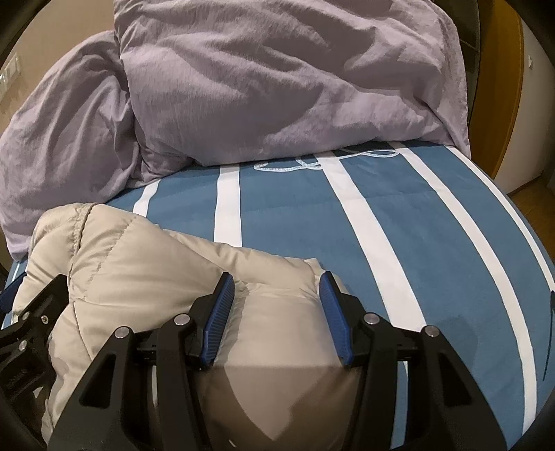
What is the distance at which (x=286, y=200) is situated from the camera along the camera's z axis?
9.00 inches

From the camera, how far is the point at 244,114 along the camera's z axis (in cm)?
22.8

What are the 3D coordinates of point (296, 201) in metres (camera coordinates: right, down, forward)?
(0.021, -0.026, 0.225)

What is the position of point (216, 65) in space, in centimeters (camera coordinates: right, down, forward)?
(-6.7, -18.1, 18.6)

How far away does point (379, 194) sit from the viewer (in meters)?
0.22

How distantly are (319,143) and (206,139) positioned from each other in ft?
0.48

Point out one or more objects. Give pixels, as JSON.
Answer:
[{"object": "wooden floor", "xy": [534, 194]}]

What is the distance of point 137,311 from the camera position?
0.09 meters

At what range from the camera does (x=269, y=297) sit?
0.12 meters

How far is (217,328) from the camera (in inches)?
3.22

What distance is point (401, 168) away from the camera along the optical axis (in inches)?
9.68

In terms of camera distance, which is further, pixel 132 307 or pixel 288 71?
pixel 288 71

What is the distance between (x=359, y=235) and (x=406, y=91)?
25.1 centimetres

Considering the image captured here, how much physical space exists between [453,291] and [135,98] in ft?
1.39

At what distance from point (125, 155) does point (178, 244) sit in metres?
0.26

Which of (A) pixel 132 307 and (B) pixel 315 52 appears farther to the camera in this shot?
(B) pixel 315 52

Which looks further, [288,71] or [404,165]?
[404,165]

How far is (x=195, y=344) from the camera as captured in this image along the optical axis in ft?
0.22
